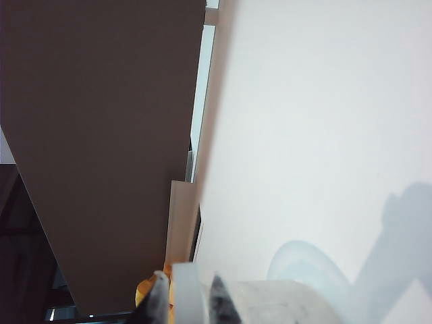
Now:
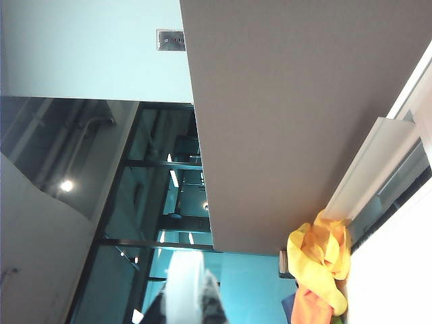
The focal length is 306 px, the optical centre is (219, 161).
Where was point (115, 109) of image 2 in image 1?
out of view
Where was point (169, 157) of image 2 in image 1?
hidden
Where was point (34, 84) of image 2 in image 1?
out of view
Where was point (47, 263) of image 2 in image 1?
out of view
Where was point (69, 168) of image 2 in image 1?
out of view
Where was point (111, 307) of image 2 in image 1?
out of view
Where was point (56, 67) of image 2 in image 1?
out of view
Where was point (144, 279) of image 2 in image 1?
out of view
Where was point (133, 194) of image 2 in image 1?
[12, 270]
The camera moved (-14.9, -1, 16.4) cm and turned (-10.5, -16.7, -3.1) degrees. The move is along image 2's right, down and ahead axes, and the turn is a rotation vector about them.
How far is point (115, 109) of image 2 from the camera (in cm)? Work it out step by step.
In image 1: out of view, so can't triangulate
Estimated depth ≈ 377.8 cm
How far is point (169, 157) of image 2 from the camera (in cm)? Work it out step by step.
In image 1: hidden, so can't triangulate
Estimated depth ≈ 526.8 cm
